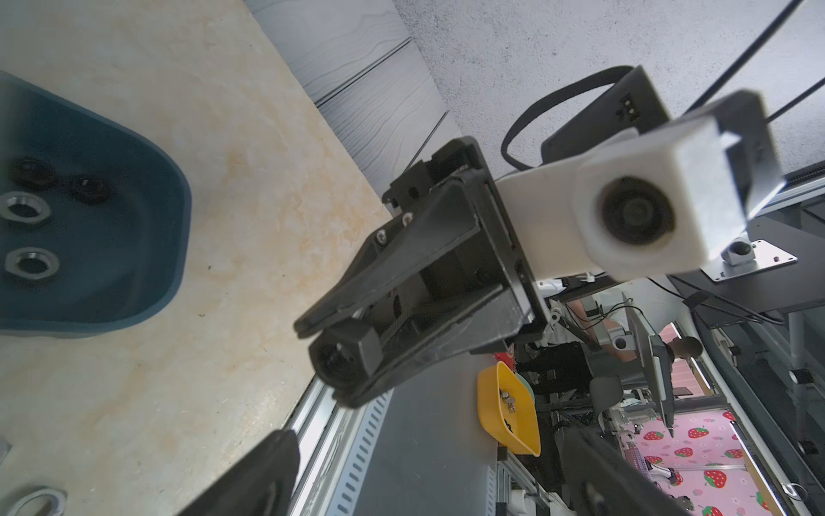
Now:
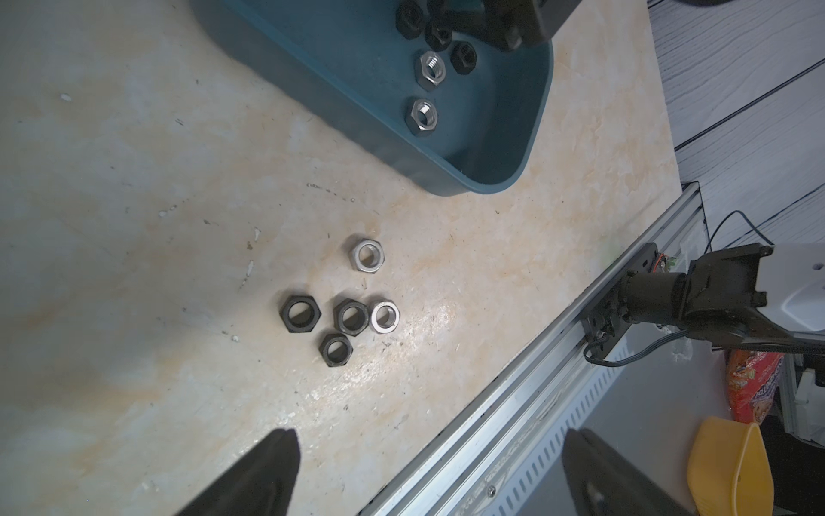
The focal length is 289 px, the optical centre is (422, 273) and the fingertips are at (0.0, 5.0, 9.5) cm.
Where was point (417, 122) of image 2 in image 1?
[19, 274]
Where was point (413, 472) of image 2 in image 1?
out of view
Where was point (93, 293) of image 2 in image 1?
out of view
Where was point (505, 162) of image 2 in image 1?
[163, 281]
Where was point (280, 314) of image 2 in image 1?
out of view
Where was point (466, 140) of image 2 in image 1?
[125, 264]
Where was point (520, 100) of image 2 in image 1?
[169, 218]
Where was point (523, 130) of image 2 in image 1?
[175, 246]
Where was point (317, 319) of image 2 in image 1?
out of view
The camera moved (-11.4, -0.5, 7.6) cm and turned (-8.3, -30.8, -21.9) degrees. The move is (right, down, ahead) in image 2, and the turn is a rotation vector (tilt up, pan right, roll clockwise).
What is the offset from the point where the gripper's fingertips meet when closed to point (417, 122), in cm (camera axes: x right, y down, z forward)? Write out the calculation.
Same point in image 1: (19, 274)
Lens distortion: small
Without the rotation = (19, 274) rotated by (8.3, 30.8, 21.9) degrees = (311, 162)
Shift in x = 311 - 417 = -106 px
Pixels from centre = 311 - 422 = -111 px
Depth = (focal length * move right - pixels from centre * move ahead) / shift = (289 * (-11.4) - (-111) * 7.6) / (-106) = (-3294.6 - (-843.6)) / (-106) = -2451 / (-106) = 23.1 cm
Right of the camera ~ -0.4 cm
Down from the camera ~ -11.3 cm
From the fingertips = (right, down, depth) - fingertips = (-0.4, -11.3, 23.1) - (0.0, 5.0, 9.5) = (-0.4, -16.3, 13.6) cm
Is that point where the fingertips would close? no
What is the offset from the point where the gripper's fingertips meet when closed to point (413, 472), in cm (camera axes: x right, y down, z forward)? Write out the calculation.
Same point in image 1: out of view, so can't triangulate
Depth by eye ~ 24.9 cm
Right of the camera ~ -0.8 cm
Down from the camera ~ 16.1 cm
From the fingertips = (right, down, depth) - fingertips = (-0.8, 16.1, 24.9) - (0.0, 5.0, 9.5) = (-0.8, 11.1, 15.4) cm
Is that point where the fingertips would close? no
